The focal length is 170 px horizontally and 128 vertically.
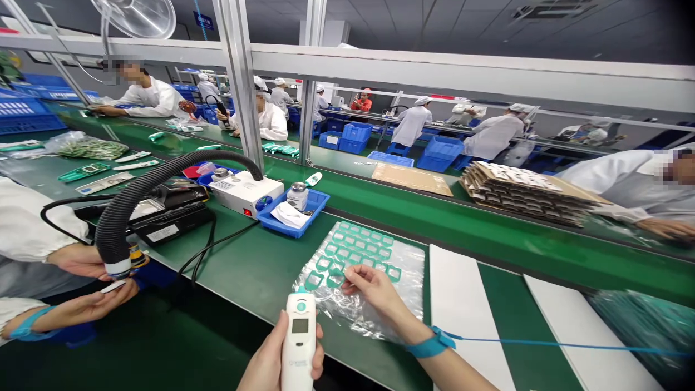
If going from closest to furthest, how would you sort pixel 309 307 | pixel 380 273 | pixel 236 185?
1. pixel 309 307
2. pixel 380 273
3. pixel 236 185

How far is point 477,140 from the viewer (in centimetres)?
306.9

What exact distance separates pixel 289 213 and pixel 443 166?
3.084 meters

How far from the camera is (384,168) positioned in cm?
100.1

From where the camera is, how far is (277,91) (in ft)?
10.047

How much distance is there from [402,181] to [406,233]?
1.331 ft

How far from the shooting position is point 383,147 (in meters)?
4.359

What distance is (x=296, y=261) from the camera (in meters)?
0.385

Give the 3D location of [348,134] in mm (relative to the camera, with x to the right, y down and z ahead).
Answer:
(-3, -1440, 3063)

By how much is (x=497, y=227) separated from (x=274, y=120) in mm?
1431

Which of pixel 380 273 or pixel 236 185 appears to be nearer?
pixel 380 273

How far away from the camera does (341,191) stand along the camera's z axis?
28.45 inches

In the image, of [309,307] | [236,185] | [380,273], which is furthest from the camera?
[236,185]

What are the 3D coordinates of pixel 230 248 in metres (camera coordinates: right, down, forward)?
(-0.286, 0.171, 0.388)

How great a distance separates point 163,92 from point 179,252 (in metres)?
1.975

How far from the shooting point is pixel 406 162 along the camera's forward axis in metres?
1.781

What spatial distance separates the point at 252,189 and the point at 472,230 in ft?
2.306

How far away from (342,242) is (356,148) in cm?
308.9

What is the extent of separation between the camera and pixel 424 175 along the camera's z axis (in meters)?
1.012

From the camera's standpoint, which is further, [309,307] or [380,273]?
[380,273]

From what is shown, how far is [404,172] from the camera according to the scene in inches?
39.00

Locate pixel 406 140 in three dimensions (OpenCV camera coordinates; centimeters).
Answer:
(98.2, -125.0, 312.0)
